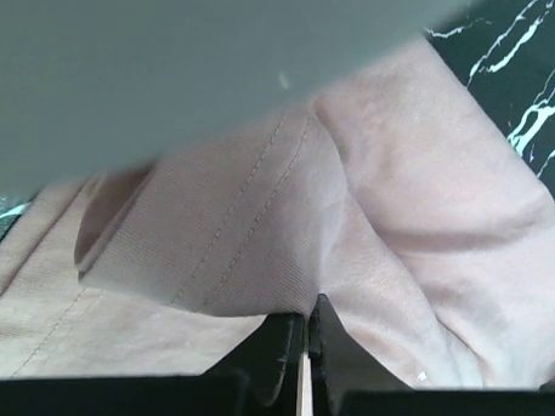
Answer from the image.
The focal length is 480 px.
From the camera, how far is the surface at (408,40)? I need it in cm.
15.0 centimeters
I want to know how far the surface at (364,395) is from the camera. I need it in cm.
3.3 centimeters
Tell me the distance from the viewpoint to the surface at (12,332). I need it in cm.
14.6 centimeters
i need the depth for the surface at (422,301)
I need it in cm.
21.0 centimeters
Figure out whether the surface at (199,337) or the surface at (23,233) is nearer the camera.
the surface at (23,233)
